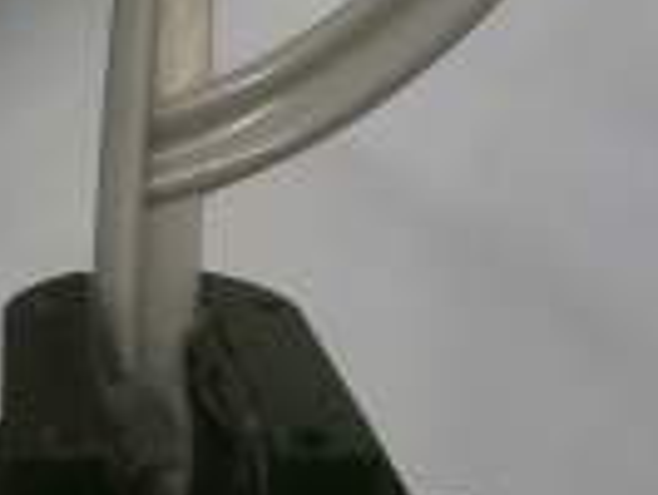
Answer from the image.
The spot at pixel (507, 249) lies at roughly 24 centimetres from the camera.
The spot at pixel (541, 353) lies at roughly 23 centimetres from the camera.
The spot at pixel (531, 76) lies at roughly 26 centimetres from the camera.
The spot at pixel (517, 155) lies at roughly 25 centimetres from the camera.
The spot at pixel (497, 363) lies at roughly 23 centimetres from the camera.
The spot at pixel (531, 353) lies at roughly 23 centimetres from the camera.
